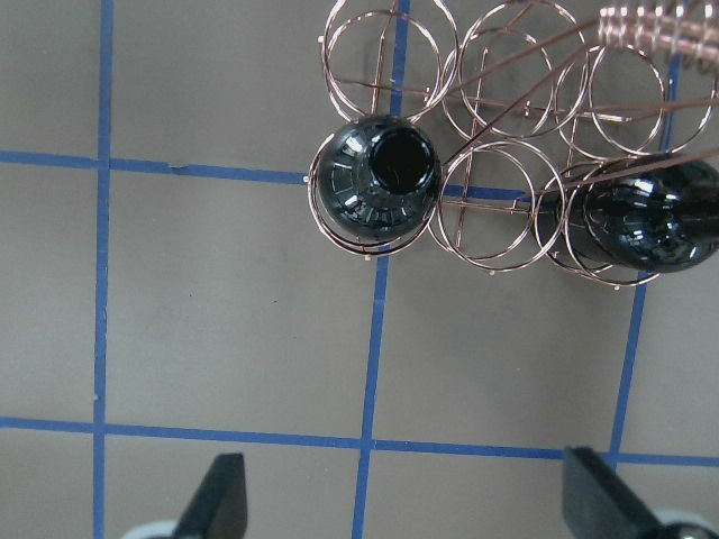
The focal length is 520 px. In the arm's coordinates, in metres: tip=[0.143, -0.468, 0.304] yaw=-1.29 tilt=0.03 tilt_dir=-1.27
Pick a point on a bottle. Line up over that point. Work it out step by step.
Bottle: pixel (378, 165)
Where the gripper would land: (366, 302)
Gap right in the image: about -0.004 m
Gap up in the image: about 0.096 m
Image right, in the arm's axes = (cos(yaw), sin(yaw)) = (cos(-1.29), sin(-1.29)) = (0.277, -0.961)
Image up, in the arm's axes = (-sin(yaw), cos(yaw)) = (0.961, 0.277)
Move = gap right * image right + gap up * image up = -0.004 * (0.277, -0.961) + 0.096 * (0.961, 0.277) = (0.091, 0.030) m
New position = tip + move = (0.143, -0.468) + (0.091, 0.030) = (0.234, -0.438) m
Length of the move = sqrt(0.091^2 + 0.030^2) = 0.096 m
Already lined up (within 0.02 m)? 0.096 >= 0.02, so no
